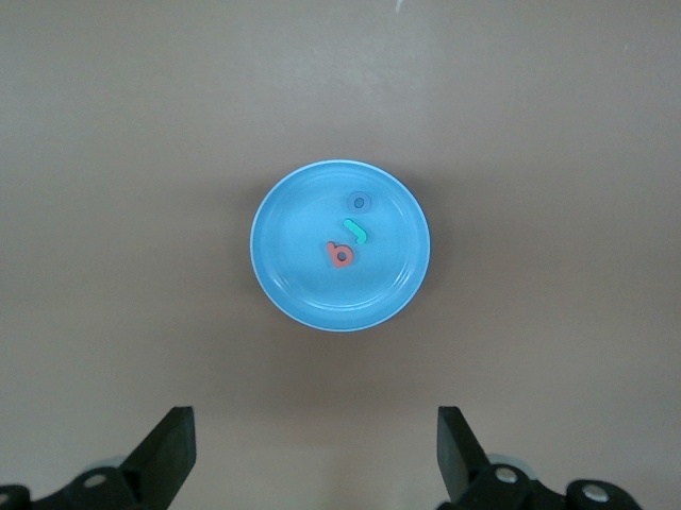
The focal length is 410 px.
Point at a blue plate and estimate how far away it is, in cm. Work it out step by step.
Position in the image: (342, 238)
Opposite edges: (250, 245), (429, 245)
Apparent span = 429 − 250 = 179 px
True span ≈ 19.6 cm
Depth = focal length × true span ÷ apparent span = 410 × 19.6 ÷ 179 = 44.9 cm
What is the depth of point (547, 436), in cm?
55.7
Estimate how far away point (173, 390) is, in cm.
54.1
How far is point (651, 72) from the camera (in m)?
0.416
